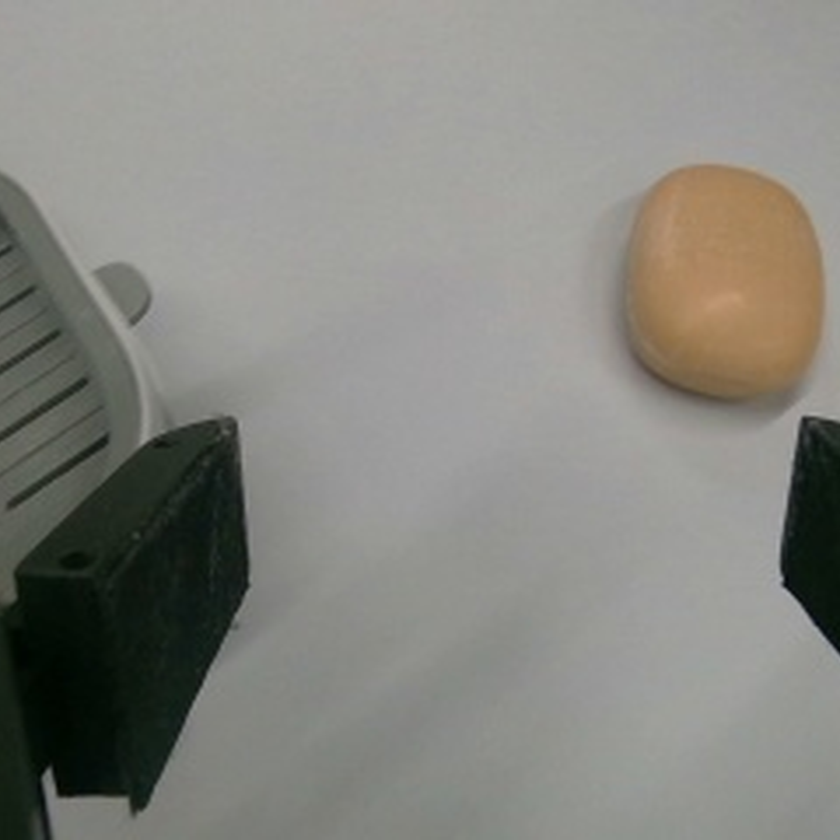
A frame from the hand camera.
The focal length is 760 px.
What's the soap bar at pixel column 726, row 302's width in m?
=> 0.056
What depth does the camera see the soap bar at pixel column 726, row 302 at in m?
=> 0.211
